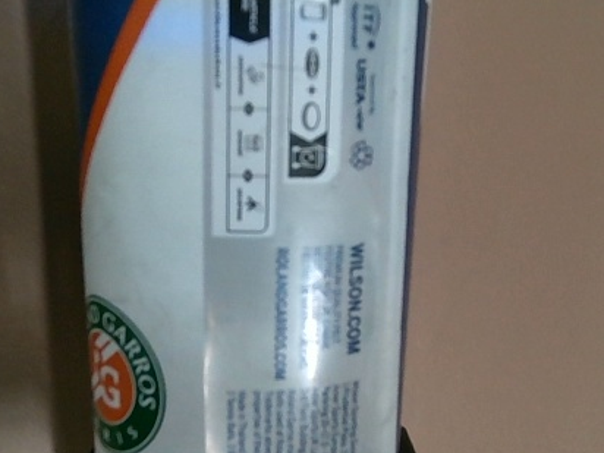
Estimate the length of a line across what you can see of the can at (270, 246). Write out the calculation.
Physical size ≈ 5.9 cm
Opposite edges: (84, 246), (406, 246)
Size in pixels = 406 − 84 = 322 px
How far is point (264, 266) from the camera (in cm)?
9.3
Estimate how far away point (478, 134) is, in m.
0.20
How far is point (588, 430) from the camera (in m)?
0.26
